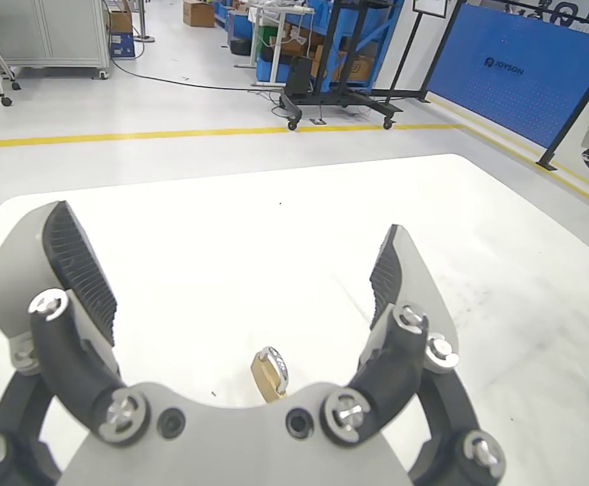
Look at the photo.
So how far away from us is the surface at (206,126) in this picture, in metres? -> 2.19 meters
Depth estimate for the surface at (98,85), please. I need it in metres. -> 2.31 meters
How far away does the surface at (363,88) sit from the point where this was shot, in metres? -> 3.34 meters
In terms of depth, which comes first from the camera: the surface at (214,233) or the surface at (478,111)? -> the surface at (214,233)
Straight-line distance, the surface at (206,126) to the surface at (169,269), in metres? -> 2.11 meters
For this image, determine the depth of the surface at (92,152). I need it in metres. -> 1.62 meters
